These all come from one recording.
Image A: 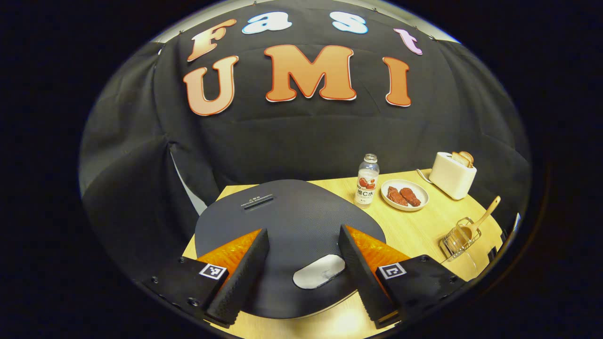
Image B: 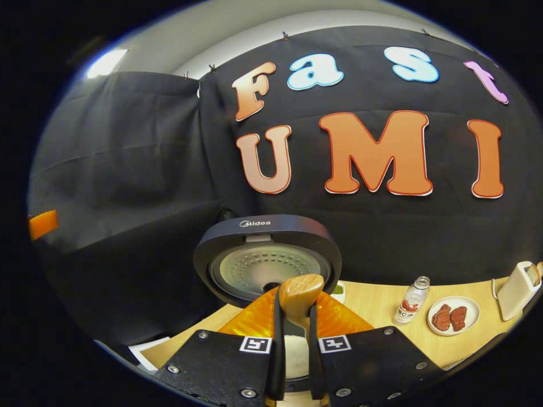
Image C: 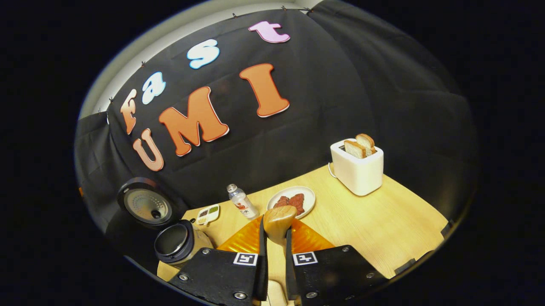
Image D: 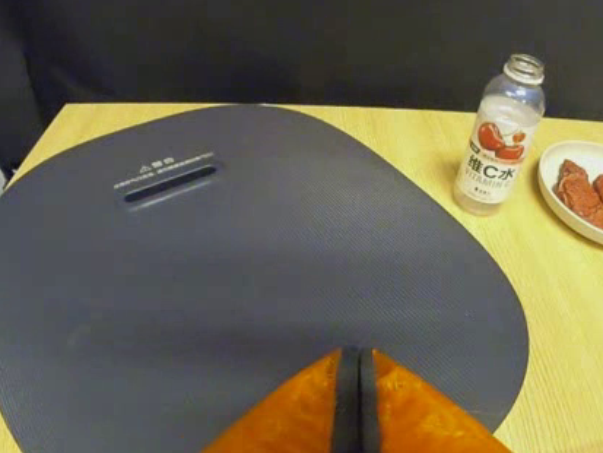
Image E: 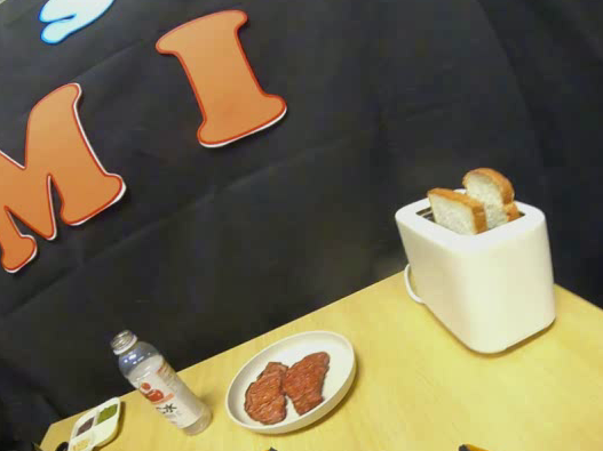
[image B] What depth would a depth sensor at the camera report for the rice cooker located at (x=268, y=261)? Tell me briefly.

About 25.2 centimeters from the camera.

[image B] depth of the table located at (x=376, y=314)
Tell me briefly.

Roughly 37.3 centimeters from the viewpoint.

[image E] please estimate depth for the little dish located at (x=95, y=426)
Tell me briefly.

55.8 centimeters from the camera.

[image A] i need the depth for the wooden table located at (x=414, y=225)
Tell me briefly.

Roughly 31.1 centimeters.

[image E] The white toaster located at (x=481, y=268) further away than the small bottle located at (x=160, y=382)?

nope

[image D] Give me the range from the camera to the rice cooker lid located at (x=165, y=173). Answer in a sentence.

It's about 21.5 centimeters away.

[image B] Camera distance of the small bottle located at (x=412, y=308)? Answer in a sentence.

The camera is 25.6 centimeters from the small bottle located at (x=412, y=308).

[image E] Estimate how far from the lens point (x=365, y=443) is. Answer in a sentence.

I'd say 30.3 centimeters.

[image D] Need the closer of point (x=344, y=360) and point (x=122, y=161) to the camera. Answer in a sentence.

I'd say point (x=344, y=360).

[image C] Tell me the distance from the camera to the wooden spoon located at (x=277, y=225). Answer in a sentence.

The wooden spoon located at (x=277, y=225) sits about 10.5 centimeters away.

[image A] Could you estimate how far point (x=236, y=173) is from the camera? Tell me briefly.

68.0 centimeters.

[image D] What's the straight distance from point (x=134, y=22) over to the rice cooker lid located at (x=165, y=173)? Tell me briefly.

Somewhere around 47.2 centimeters.

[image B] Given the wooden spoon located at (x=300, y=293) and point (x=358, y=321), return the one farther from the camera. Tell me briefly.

The wooden spoon located at (x=300, y=293).

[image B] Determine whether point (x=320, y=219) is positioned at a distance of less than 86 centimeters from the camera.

yep

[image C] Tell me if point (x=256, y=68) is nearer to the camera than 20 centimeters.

nope

